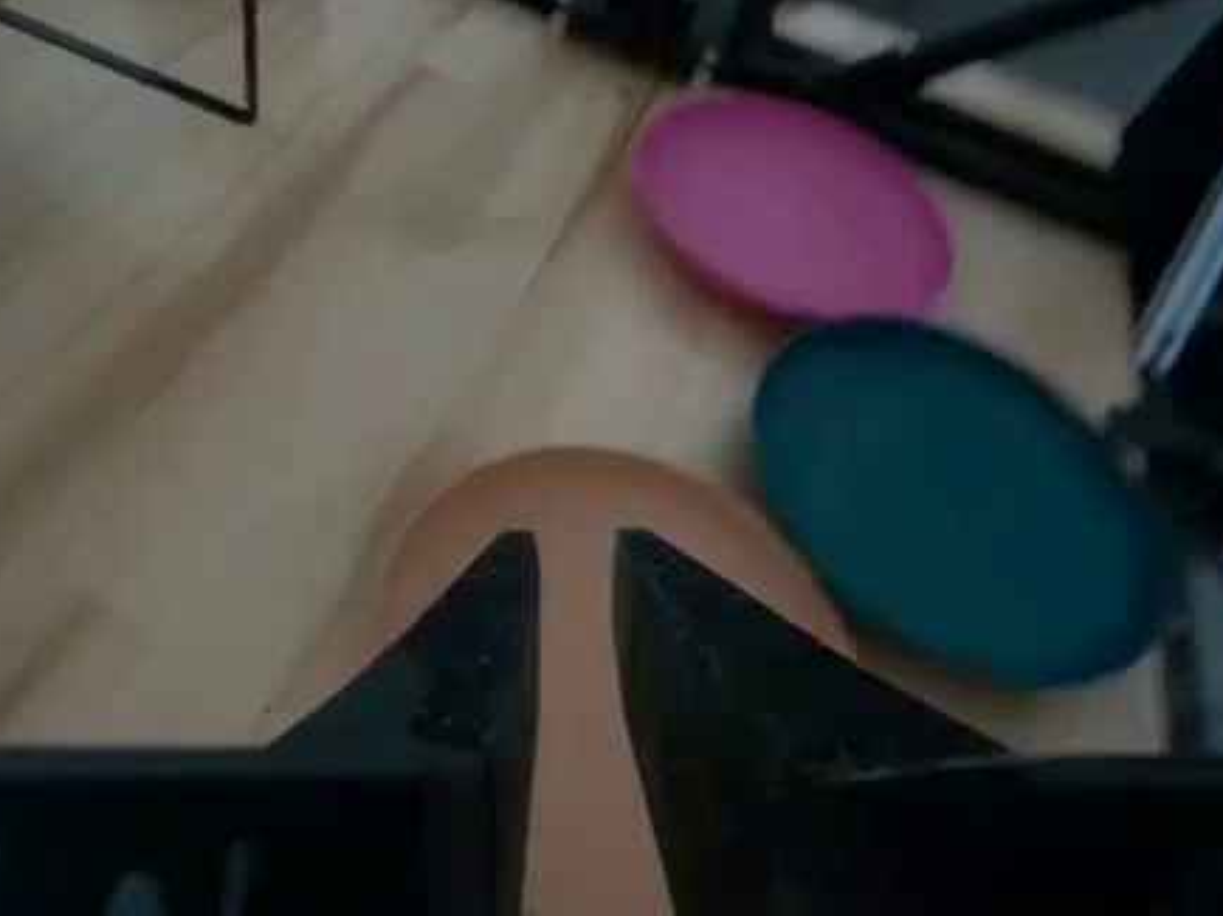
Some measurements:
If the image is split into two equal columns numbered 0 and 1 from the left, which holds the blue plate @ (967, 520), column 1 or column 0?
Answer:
column 1
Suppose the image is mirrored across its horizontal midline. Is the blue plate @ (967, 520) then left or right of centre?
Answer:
right
